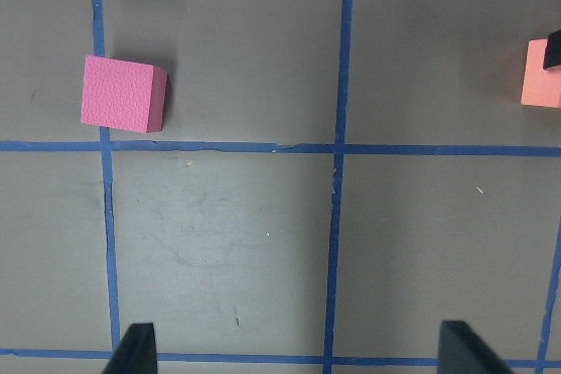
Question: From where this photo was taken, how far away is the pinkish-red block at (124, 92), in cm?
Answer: The pinkish-red block at (124, 92) sits about 41.6 cm away.

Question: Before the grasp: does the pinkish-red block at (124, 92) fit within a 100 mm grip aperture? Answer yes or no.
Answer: Yes

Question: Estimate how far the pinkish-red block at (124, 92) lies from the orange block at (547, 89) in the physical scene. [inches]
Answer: I get 15.0 in.

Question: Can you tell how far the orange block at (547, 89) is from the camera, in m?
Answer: Approximately 0.426 m.

